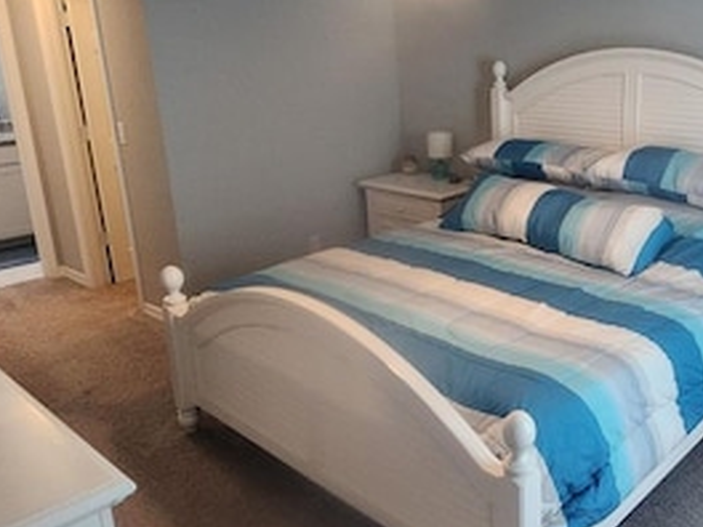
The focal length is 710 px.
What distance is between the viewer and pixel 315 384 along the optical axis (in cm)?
222

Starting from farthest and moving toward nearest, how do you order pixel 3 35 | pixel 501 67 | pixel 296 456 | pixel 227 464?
pixel 3 35, pixel 501 67, pixel 227 464, pixel 296 456

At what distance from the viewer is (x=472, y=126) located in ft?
13.8

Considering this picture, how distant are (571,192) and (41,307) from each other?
3.35 m

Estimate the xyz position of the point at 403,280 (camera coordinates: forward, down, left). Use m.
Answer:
(2.66, 0.06, -0.21)

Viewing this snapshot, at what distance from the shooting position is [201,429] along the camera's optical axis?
315 cm

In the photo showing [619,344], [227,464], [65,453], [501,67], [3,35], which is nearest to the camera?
[65,453]

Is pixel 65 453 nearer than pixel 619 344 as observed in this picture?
Yes

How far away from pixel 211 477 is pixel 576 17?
2686mm

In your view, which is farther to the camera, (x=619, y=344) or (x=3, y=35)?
(x=3, y=35)

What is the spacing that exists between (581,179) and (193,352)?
180cm

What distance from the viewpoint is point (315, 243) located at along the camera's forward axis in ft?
14.6

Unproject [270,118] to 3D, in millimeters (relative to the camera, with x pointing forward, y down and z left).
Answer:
(4093, -803, 404)

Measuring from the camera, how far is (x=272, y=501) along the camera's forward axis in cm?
262

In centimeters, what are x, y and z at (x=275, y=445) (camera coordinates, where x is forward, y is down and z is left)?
(254, 60, 22)

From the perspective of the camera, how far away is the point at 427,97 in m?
4.42

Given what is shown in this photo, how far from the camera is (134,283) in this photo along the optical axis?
5.08 meters

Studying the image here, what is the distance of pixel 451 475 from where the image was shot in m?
1.79

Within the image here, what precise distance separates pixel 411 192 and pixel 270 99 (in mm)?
912

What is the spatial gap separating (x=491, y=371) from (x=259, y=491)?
3.74ft

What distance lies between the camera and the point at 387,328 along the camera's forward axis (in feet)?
7.51

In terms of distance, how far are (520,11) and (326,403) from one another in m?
2.55

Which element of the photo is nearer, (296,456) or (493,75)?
(296,456)
